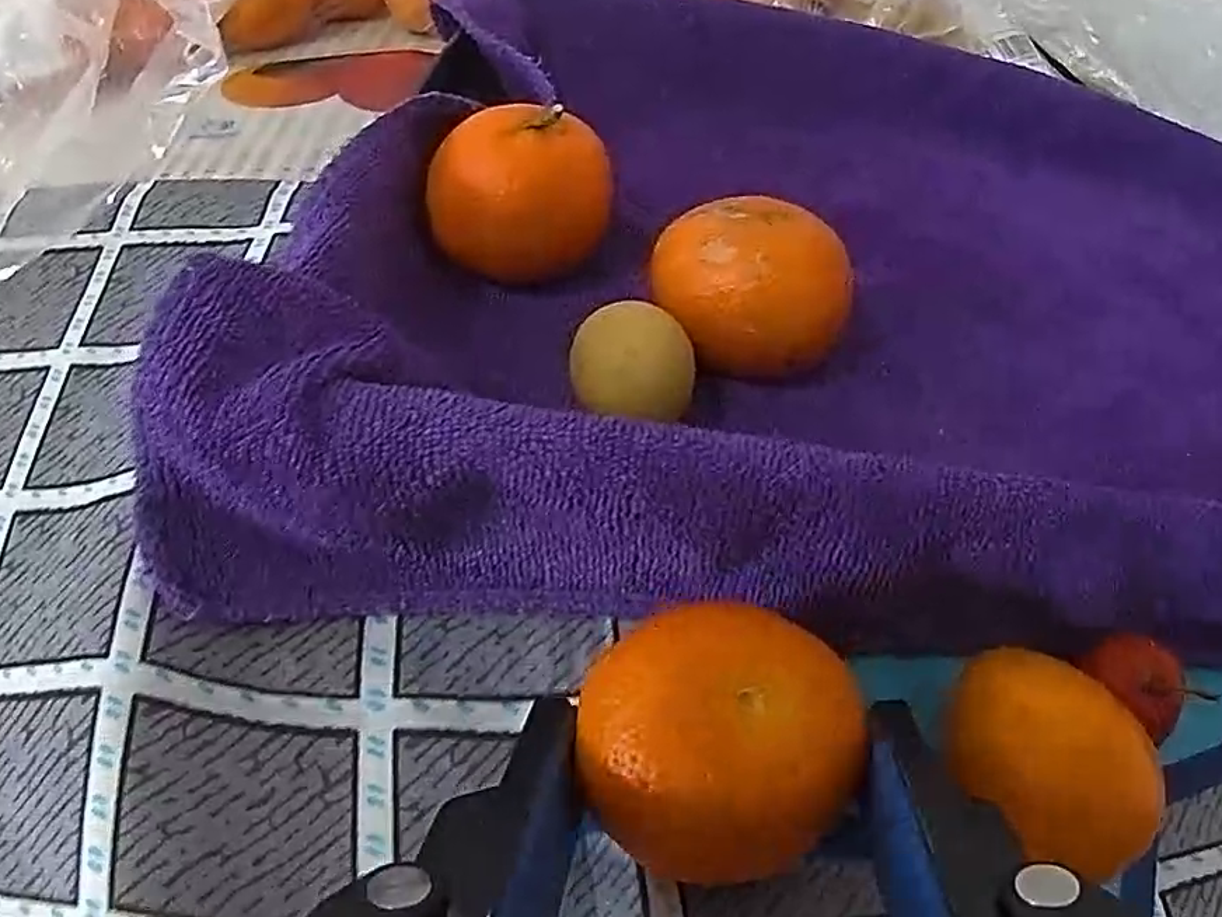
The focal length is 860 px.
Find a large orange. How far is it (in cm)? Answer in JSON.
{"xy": [721, 729], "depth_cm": 10.1}
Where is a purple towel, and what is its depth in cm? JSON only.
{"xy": [1040, 438], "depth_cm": 18.4}
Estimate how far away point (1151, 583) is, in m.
0.137
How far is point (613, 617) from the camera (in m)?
0.138
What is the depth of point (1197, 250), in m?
0.273
